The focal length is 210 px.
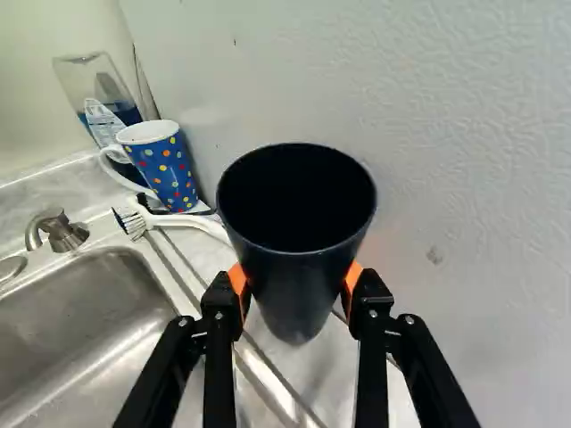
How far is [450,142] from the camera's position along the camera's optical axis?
0.104 metres

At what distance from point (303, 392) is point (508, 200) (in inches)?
9.16

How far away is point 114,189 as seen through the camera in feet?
1.401

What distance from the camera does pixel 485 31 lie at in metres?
0.077

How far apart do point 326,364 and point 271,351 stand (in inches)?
2.44

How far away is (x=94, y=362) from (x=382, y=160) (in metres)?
0.581

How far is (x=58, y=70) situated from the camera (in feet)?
0.983

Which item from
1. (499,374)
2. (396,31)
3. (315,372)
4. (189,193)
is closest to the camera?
(396,31)

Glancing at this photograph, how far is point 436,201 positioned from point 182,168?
36.6 centimetres

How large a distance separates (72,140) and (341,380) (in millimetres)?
565

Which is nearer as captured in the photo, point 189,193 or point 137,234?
point 137,234

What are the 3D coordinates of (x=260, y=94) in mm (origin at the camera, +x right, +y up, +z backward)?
(-28, 110, -184)

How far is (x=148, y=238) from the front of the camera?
35.7 centimetres

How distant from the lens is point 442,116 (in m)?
0.101

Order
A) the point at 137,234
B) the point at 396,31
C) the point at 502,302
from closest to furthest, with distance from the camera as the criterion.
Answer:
the point at 396,31 → the point at 502,302 → the point at 137,234

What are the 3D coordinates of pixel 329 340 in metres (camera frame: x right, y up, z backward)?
(0.042, -0.138, -0.247)

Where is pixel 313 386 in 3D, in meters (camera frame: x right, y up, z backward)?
(0.020, -0.168, -0.215)

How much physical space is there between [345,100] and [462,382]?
0.240 metres

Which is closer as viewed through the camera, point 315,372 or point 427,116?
point 427,116

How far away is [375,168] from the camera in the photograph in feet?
0.459

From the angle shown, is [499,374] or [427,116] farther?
[499,374]

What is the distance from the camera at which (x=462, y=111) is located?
0.311 feet

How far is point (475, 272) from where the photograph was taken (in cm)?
12.5
